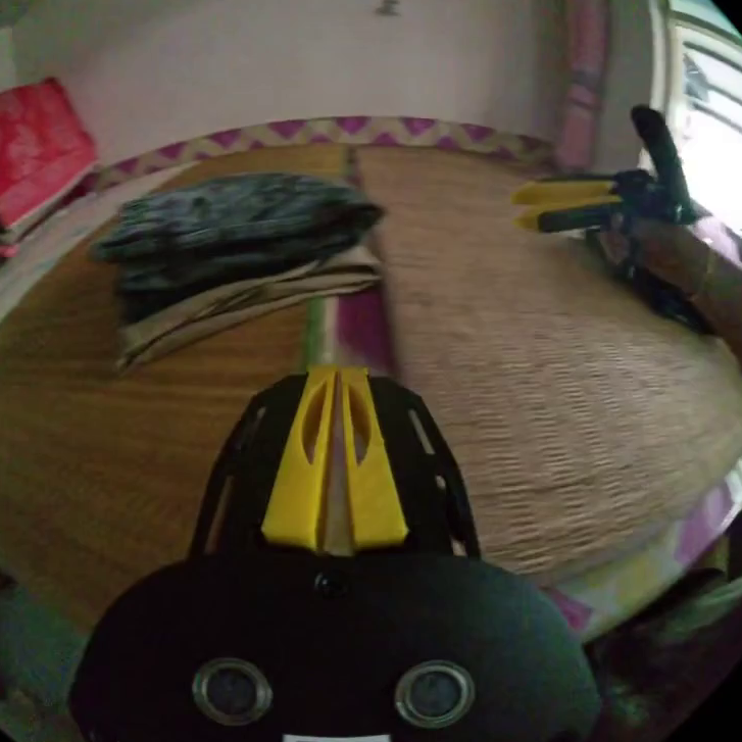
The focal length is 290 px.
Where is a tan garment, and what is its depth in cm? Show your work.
Position in the image: (350, 271)
Edges: (237, 281), (250, 319)
Apparent size = √((250 − 237)² + (319 − 281)²) = 40 px
Real size ≈ 5.5 cm
Depth = focal length × real size / apparent size = 290 × 5.5 / 40 = 39.9 cm
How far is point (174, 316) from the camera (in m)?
0.34
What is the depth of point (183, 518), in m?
0.22
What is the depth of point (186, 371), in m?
0.33
